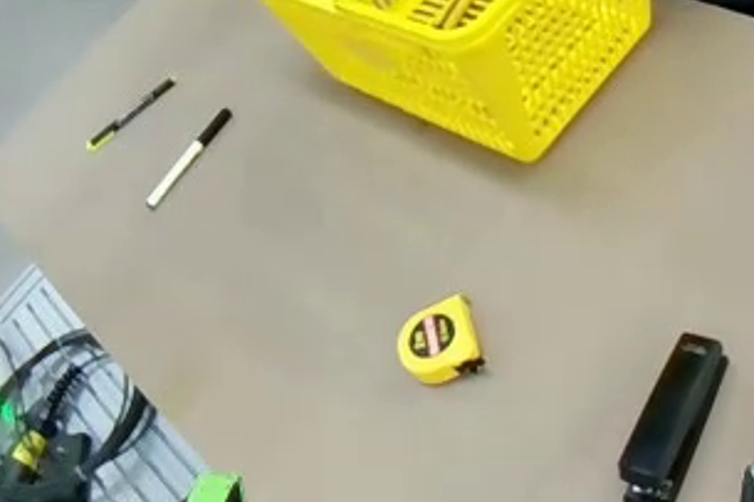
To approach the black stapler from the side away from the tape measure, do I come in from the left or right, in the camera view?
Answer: Right
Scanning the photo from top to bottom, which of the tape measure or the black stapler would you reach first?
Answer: The tape measure
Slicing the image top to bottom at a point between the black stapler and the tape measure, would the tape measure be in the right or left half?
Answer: Left
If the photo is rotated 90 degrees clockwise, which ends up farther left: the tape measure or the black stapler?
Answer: The black stapler
